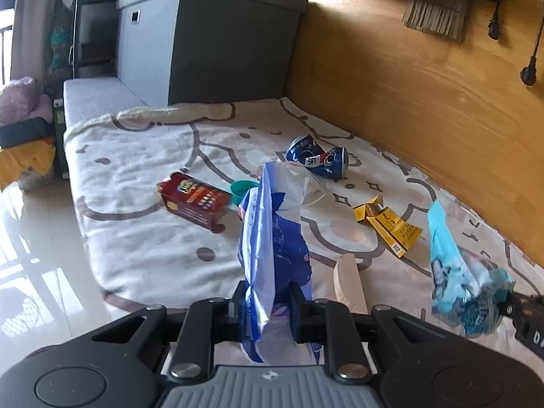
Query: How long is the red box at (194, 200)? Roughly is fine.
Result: 9 cm
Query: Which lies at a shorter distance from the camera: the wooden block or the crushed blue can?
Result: the wooden block
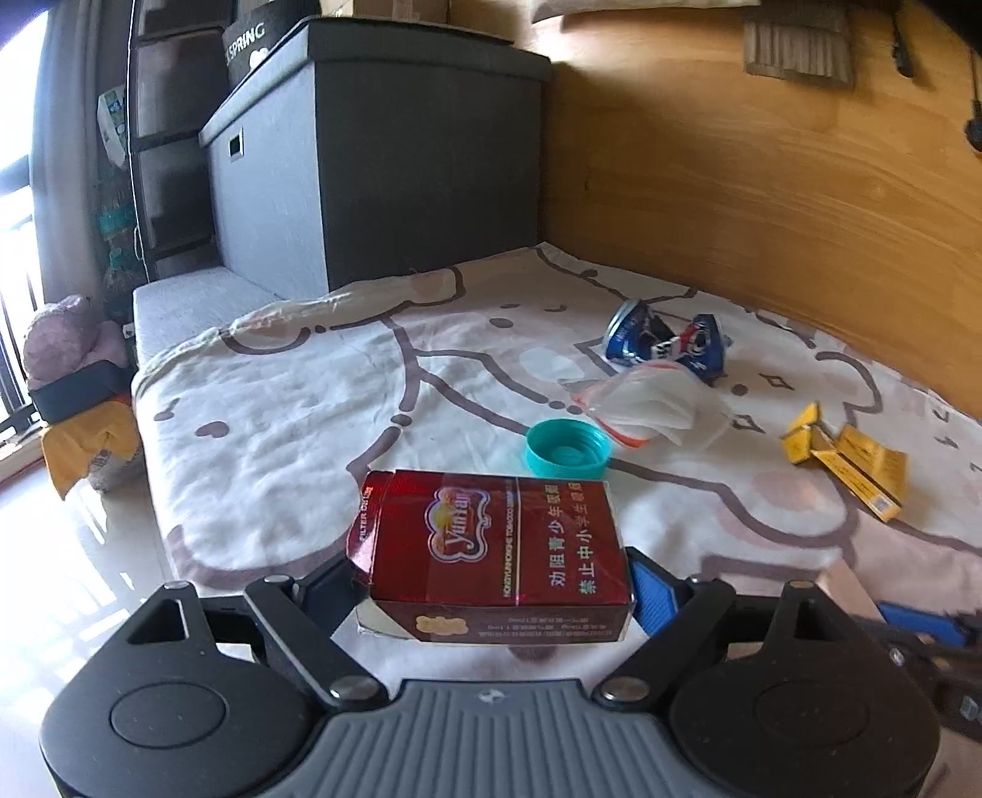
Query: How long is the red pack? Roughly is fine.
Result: 8 cm
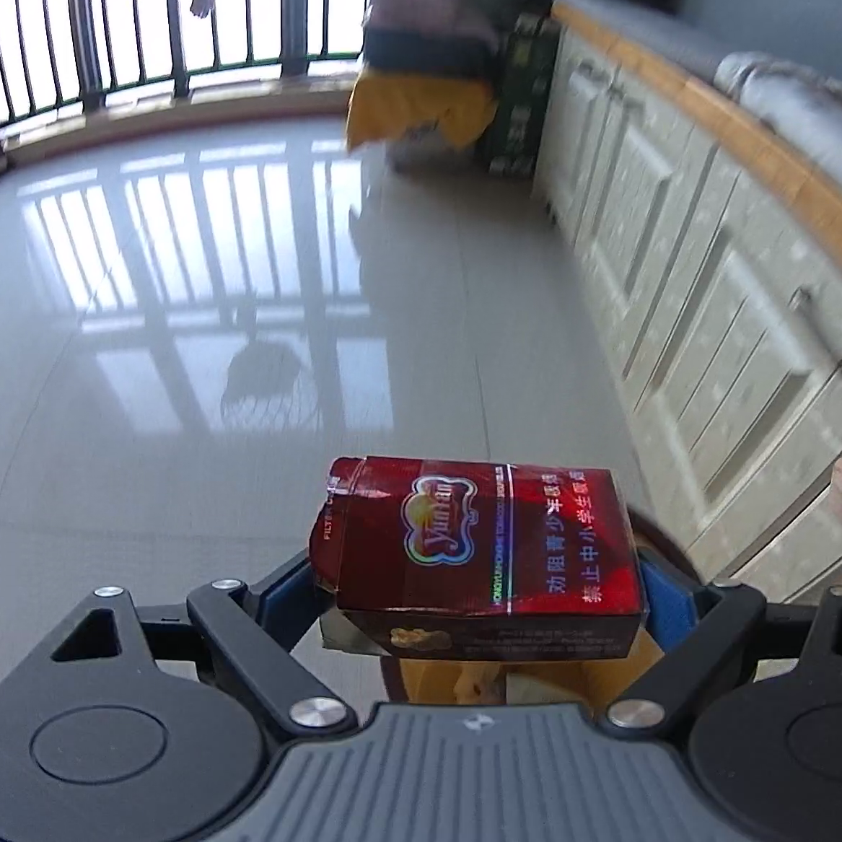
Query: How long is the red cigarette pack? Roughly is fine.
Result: 8 cm
